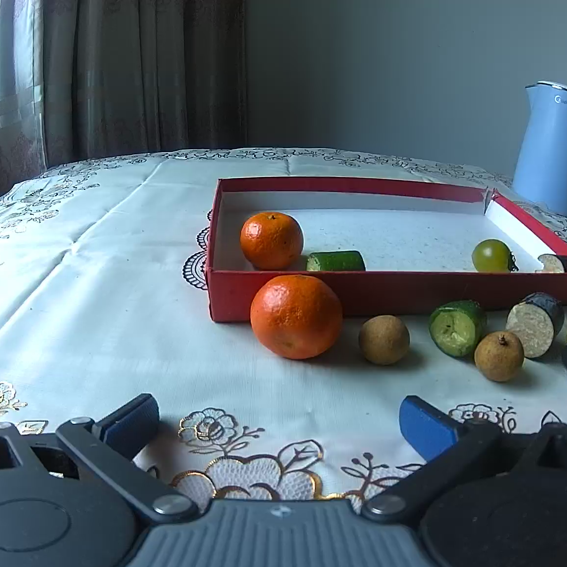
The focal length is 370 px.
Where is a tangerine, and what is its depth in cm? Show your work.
Location: (294, 313)
Edges: (250, 317), (342, 317)
Size in pixels = 342 - 250 = 92 px
True size: about 4.4 cm
Depth = focal length * true size / size in pixels = 370 * 4.4 / 92 = 17.7 cm
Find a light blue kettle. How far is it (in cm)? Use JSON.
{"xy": [555, 165], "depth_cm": 45.3}
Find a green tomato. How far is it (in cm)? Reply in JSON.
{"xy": [493, 255], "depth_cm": 25.1}
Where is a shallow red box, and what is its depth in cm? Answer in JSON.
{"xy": [417, 233], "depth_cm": 33.0}
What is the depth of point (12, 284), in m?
0.240
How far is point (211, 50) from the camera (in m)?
0.992
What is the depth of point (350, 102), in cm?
110.6
